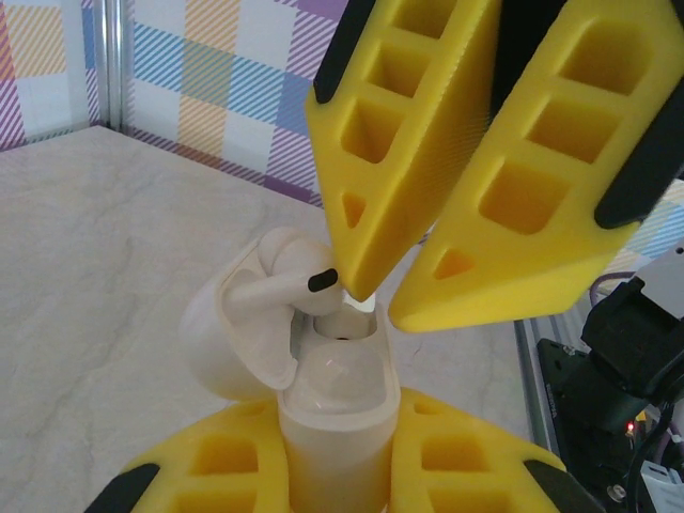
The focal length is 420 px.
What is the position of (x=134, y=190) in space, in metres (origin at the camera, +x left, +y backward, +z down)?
(0.269, -0.557, -0.090)

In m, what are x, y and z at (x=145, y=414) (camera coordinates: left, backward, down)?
(0.140, -0.307, 0.115)

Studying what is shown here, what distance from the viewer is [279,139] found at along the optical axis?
0.707 metres

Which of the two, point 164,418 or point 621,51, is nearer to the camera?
point 621,51

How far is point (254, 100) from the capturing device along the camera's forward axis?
687 mm

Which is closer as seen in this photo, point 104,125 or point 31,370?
point 31,370

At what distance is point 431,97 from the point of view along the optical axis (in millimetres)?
72

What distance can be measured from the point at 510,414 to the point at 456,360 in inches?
2.83

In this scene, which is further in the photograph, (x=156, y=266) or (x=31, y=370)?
(x=156, y=266)

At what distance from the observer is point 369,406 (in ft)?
0.217

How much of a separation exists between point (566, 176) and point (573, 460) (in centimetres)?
39.7

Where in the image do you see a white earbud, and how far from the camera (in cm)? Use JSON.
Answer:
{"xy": [280, 265], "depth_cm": 8.6}

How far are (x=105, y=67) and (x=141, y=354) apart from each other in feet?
1.852

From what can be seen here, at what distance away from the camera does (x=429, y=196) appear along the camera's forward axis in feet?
0.298

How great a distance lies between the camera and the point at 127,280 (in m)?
0.416

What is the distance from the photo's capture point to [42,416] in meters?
0.286

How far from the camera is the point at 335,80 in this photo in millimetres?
80

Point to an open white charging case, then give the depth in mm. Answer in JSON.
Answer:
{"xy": [330, 391], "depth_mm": 68}

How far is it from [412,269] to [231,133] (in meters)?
0.715
